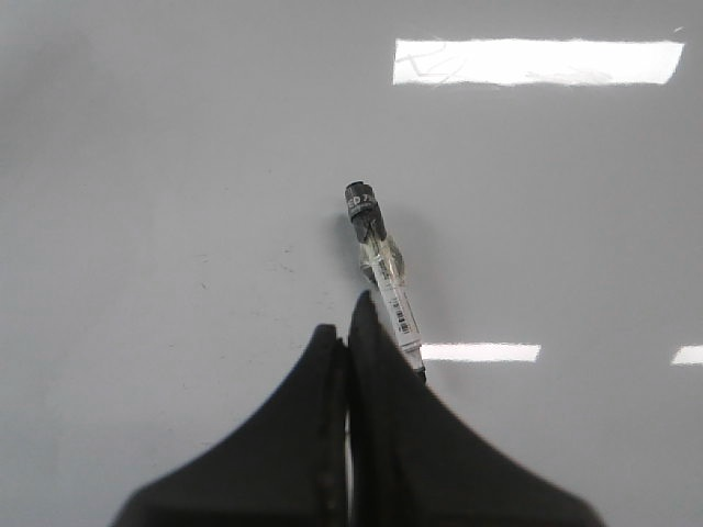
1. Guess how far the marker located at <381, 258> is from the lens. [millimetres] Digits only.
350
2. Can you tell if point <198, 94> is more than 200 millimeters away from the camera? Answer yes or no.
Yes.
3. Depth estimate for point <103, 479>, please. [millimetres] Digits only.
331
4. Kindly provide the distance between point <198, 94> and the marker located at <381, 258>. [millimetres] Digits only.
184
